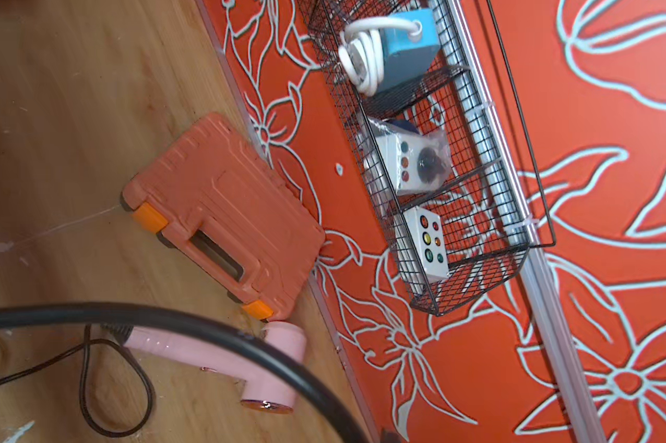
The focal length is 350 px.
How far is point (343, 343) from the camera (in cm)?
71.5
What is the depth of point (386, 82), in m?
0.363
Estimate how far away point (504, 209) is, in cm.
49.7
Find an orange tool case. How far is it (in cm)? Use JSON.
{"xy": [208, 197], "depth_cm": 48.5}
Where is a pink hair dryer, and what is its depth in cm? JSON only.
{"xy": [267, 395], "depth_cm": 47.6}
